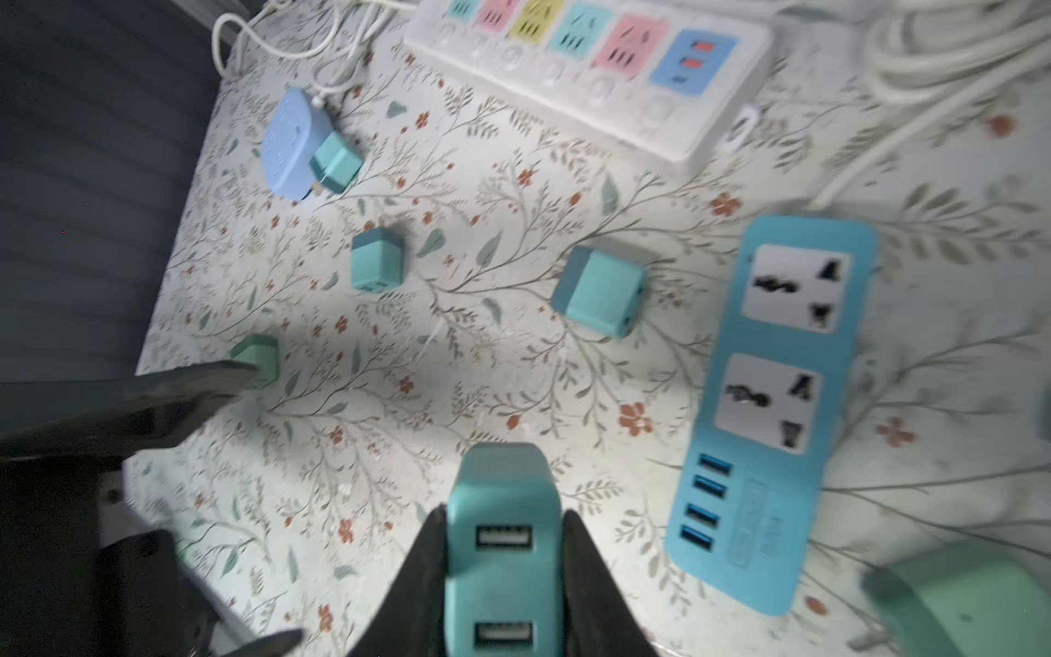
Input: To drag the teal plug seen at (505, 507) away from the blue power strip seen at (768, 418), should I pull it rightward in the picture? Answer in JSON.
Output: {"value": "no"}
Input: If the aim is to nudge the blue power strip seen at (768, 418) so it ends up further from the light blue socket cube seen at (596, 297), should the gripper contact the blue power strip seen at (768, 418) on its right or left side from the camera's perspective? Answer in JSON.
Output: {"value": "left"}
